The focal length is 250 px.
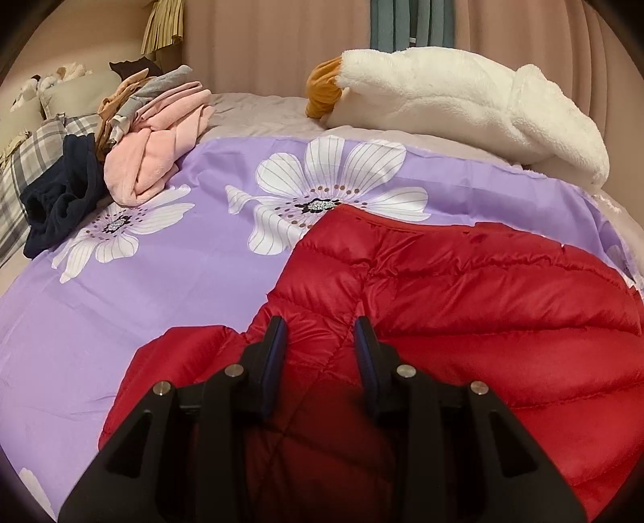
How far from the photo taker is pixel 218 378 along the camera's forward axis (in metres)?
0.07

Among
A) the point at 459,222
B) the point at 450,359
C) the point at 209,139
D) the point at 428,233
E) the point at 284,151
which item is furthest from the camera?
the point at 209,139

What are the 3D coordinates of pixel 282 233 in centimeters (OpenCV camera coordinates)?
(-3.2, -2.6, 20.8)

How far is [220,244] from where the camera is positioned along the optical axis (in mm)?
206

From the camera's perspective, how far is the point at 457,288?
104mm

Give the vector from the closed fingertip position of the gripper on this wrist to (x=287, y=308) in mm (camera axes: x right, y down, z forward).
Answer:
(-15, -15, -17)

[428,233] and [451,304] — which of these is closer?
[451,304]

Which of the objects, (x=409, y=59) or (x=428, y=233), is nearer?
(x=428, y=233)

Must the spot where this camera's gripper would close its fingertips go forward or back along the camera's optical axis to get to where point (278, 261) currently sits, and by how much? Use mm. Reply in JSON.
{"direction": "forward", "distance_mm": 60}

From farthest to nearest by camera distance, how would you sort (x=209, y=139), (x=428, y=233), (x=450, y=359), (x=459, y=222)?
(x=209, y=139), (x=459, y=222), (x=428, y=233), (x=450, y=359)

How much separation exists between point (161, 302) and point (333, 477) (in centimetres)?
15.7

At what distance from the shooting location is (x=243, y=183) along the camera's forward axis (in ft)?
0.93

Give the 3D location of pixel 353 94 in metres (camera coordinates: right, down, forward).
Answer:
(0.048, -0.245, 0.298)

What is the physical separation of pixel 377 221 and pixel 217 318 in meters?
0.11

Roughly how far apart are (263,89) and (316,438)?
3.960 feet

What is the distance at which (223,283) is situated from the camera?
6.72 inches

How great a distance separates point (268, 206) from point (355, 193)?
9.2 centimetres

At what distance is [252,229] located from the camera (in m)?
0.22

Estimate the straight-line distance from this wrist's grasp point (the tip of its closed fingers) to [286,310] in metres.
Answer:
0.03

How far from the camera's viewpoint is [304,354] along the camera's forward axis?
9.8 cm

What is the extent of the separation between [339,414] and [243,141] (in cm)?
33.6

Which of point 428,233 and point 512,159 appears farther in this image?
point 512,159

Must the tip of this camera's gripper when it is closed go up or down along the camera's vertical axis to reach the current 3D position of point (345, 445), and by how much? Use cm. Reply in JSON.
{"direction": "down", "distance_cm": 2.2}

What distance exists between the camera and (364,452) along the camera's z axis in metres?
0.06

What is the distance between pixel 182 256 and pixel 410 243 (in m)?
0.18

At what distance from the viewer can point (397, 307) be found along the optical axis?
0.357 ft

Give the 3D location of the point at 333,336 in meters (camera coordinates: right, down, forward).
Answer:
(0.006, 0.030, 0.104)
